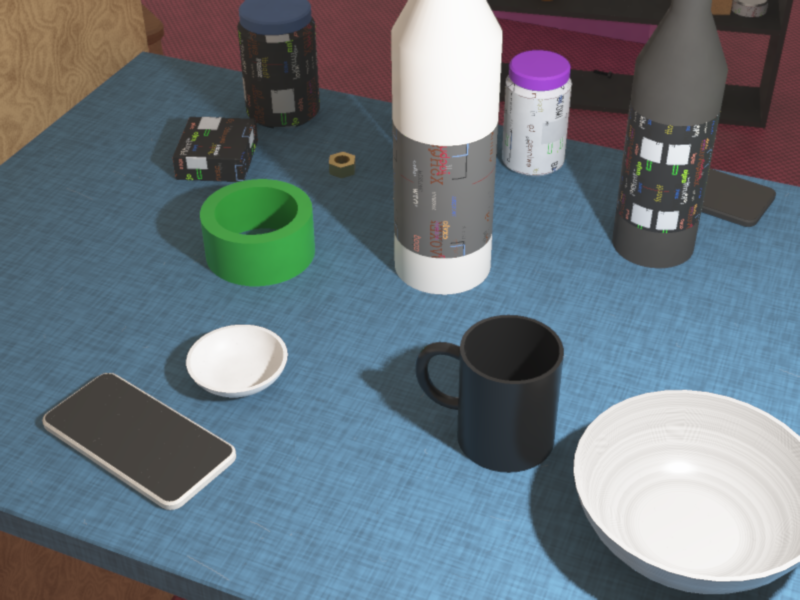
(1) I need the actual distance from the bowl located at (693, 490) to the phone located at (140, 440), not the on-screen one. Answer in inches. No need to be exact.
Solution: 16
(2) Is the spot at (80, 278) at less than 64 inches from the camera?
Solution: yes
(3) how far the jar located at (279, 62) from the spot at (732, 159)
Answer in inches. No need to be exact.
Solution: 73
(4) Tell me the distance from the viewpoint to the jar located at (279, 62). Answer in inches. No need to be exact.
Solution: 47
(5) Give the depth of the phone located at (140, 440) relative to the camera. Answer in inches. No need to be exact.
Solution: 35
